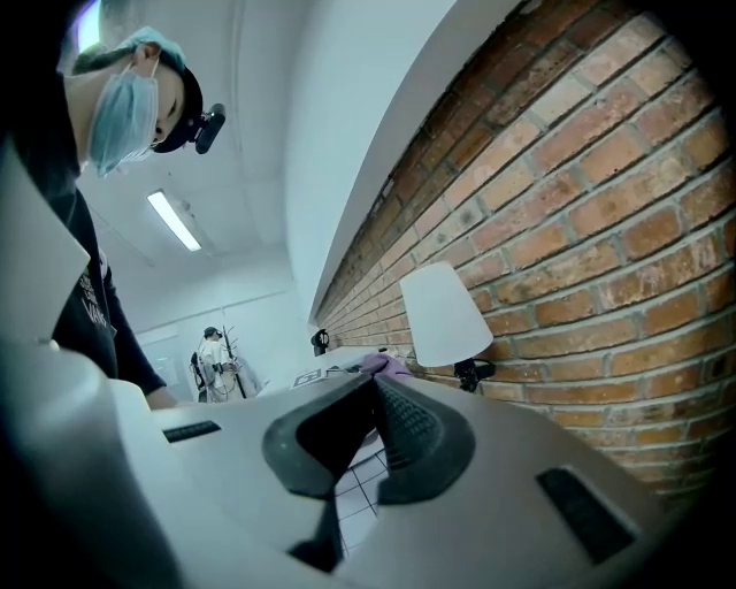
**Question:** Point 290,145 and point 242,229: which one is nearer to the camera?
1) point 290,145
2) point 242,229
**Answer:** 1) point 290,145

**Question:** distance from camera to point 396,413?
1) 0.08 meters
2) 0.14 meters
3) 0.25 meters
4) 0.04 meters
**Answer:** 1) 0.08 meters

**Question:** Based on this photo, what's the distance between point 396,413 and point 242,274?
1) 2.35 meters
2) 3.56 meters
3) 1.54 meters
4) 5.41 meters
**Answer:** 2) 3.56 meters

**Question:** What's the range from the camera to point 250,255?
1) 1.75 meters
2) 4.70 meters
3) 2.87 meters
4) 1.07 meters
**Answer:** 3) 2.87 meters

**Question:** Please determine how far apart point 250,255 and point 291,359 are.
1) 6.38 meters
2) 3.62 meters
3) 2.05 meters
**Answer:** 3) 2.05 meters

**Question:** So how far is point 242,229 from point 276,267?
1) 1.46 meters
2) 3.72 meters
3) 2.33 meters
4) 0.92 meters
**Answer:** 4) 0.92 meters

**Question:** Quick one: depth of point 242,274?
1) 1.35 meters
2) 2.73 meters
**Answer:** 2) 2.73 meters

